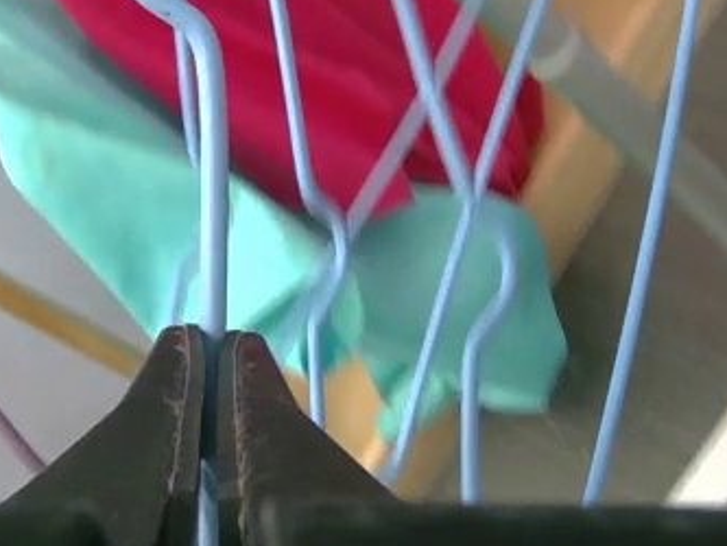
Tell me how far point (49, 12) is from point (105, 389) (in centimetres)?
43.2

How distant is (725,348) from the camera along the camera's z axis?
0.582m

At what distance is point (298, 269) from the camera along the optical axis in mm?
395

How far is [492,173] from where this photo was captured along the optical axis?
667 millimetres

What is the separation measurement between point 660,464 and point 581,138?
0.783 feet

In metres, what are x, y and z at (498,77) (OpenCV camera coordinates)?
(0.099, -0.148, 0.726)

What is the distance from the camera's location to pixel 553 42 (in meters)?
0.393

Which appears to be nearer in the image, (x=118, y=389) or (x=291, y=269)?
(x=291, y=269)

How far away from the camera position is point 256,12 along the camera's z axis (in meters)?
0.559

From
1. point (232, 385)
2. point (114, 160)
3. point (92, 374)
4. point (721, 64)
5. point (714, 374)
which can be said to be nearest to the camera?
point (232, 385)

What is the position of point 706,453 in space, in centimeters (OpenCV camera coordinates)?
(18.1, 9.6, 54.3)

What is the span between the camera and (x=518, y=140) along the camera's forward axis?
71.2cm

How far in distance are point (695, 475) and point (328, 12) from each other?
34.8 centimetres

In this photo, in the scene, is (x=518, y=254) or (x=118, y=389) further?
(x=118, y=389)

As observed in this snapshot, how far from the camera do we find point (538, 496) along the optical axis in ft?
2.047

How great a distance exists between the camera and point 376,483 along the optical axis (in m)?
0.087

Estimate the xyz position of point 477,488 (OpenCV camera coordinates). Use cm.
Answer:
(7.3, 14.3, 65.5)

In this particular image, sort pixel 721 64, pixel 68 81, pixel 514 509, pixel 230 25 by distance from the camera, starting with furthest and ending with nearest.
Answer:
pixel 721 64
pixel 230 25
pixel 68 81
pixel 514 509

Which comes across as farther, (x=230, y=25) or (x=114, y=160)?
(x=230, y=25)

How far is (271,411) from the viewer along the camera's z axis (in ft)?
0.340

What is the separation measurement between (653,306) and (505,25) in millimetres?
302

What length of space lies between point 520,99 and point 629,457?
30.8 cm

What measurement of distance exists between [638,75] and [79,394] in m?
0.526
